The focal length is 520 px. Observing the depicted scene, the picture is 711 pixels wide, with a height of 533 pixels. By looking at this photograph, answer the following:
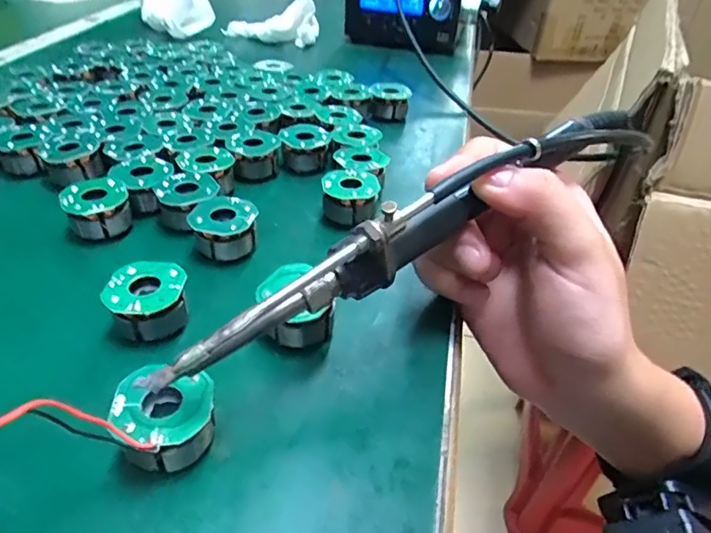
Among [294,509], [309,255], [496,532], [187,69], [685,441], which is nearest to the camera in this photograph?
[294,509]

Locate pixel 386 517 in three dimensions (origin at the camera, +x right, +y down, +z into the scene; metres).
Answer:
(0.009, 0.075, 0.155)

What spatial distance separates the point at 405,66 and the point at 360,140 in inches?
8.84

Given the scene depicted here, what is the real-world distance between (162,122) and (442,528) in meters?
0.285

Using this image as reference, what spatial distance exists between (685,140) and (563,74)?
1414 millimetres

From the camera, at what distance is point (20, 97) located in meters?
0.344

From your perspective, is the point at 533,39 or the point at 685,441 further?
the point at 533,39

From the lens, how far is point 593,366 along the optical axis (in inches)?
7.12

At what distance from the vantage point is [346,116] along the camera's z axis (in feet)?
1.166

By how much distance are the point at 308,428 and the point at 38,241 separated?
175mm

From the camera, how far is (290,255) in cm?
26.4

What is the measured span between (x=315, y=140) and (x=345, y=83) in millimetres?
107

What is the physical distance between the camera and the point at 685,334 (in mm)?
433

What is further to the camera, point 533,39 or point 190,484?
point 533,39

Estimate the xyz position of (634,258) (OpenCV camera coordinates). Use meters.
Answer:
(0.231, -0.007, 0.430)

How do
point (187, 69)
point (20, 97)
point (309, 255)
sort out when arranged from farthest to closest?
point (187, 69), point (20, 97), point (309, 255)

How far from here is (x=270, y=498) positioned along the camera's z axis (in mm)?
162

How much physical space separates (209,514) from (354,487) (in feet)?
0.146

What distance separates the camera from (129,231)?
0.880 feet

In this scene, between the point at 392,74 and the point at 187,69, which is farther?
the point at 392,74

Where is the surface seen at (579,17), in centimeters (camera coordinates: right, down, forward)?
(68.3, -75.9, 158.2)

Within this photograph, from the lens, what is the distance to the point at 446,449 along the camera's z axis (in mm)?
179

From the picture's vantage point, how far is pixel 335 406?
189mm
